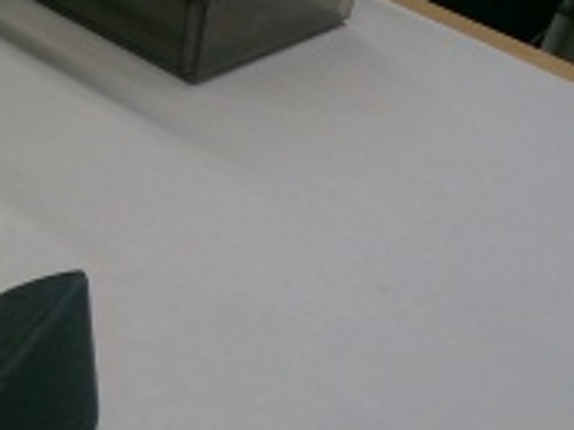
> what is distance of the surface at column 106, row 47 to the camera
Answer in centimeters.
Depth: 30.7 cm.
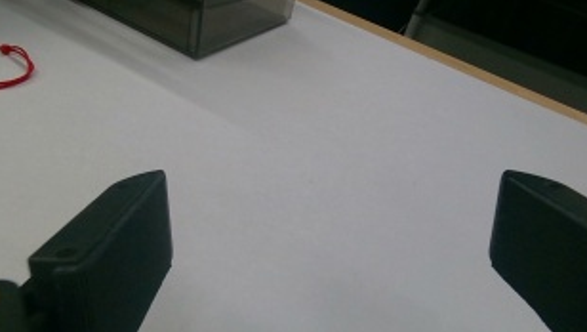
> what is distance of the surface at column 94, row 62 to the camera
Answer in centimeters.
Depth: 24.8 cm.
